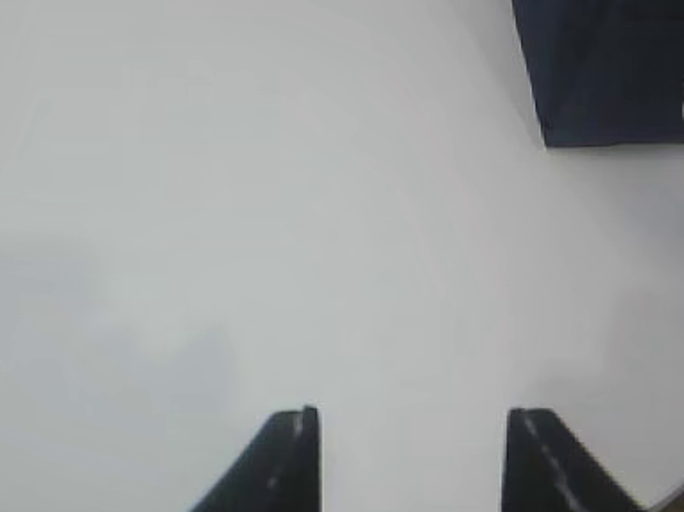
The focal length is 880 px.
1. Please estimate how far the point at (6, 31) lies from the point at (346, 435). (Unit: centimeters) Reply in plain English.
The straight-line distance between the point at (6, 31) and the point at (346, 435) is 29.2 centimeters.
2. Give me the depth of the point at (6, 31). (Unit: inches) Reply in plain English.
From the lens, the point at (6, 31) is about 18.6 inches away.
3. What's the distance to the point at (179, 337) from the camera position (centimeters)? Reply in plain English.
Measured from the camera, the point at (179, 337) is 36.6 centimeters away.
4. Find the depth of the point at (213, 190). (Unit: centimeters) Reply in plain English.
The camera sees the point at (213, 190) at a depth of 40.6 centimeters.
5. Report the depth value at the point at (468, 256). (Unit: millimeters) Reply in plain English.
Seen from the camera, the point at (468, 256) lies at a depth of 370 millimeters.
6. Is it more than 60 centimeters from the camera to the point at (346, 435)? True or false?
False.
